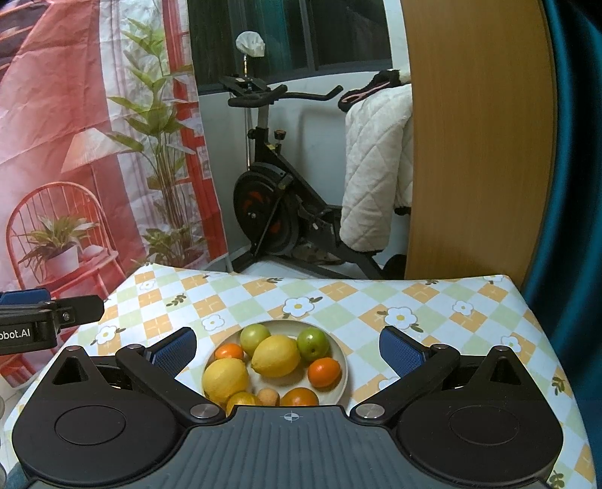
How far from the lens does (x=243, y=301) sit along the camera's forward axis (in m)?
0.538

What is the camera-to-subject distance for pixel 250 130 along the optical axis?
1241 millimetres

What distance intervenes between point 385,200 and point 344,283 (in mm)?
359

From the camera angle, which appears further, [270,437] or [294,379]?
[294,379]

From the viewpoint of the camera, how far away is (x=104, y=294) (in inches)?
36.90

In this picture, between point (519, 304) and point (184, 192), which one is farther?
point (184, 192)

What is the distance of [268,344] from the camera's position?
35.7 centimetres

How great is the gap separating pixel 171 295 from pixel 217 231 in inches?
29.21

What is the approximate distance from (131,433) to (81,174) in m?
1.048

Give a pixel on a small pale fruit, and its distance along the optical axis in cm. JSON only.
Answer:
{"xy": [268, 396], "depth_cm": 31.9}

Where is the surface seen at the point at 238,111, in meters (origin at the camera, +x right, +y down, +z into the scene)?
(-0.305, -0.910, 1.498)

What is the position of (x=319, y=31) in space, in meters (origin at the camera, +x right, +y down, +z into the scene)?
(0.165, -1.260, 1.136)

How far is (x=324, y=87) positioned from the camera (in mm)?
1162

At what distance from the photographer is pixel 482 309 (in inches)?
16.38

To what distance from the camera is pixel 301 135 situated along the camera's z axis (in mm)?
1416

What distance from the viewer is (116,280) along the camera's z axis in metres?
0.968

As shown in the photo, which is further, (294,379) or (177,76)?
(177,76)

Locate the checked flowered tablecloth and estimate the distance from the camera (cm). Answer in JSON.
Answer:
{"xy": [339, 301], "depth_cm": 50.5}

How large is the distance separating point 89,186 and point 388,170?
3.252ft
